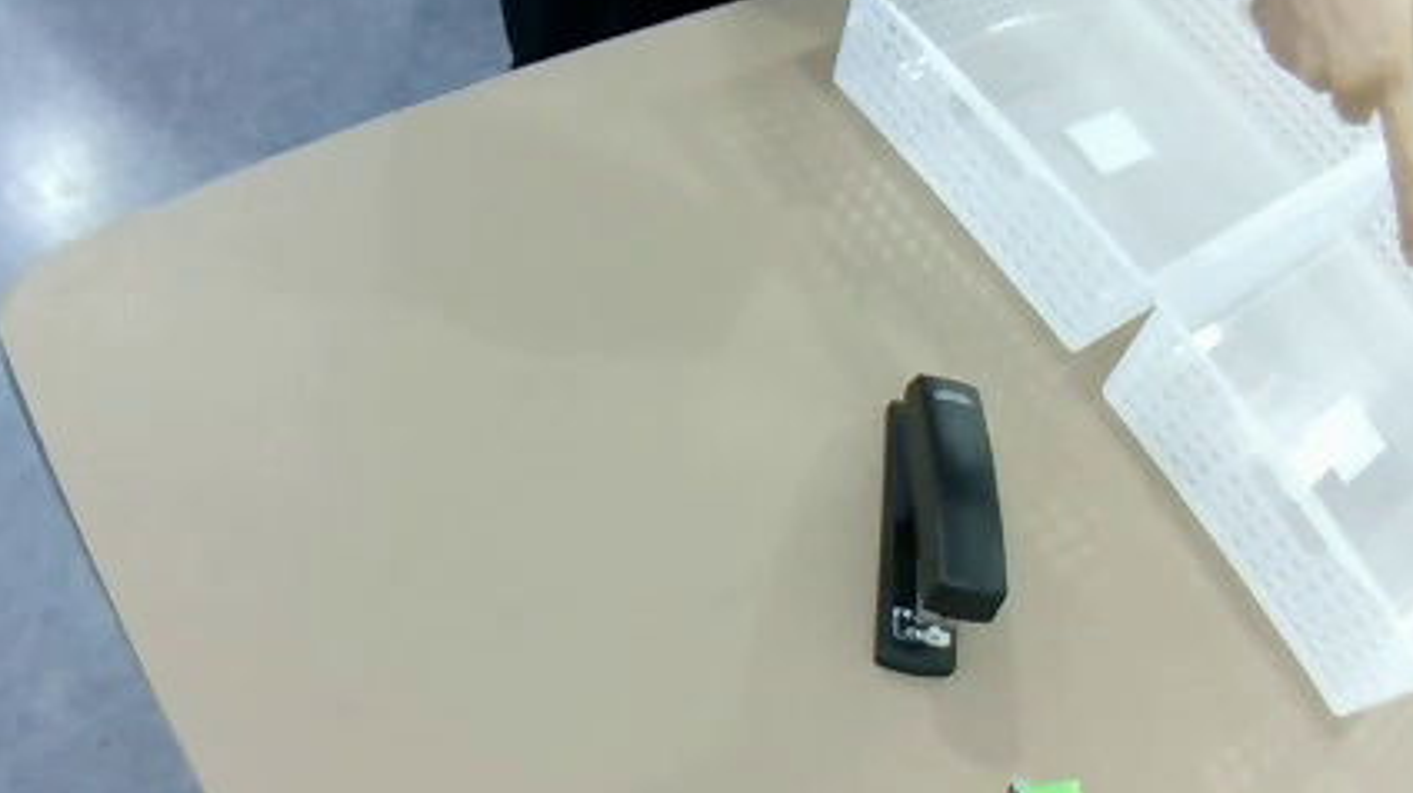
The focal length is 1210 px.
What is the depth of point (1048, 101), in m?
0.618
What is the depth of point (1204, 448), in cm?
48.1
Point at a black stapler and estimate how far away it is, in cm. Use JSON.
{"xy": [944, 524], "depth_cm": 42.6}
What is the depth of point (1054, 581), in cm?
48.5
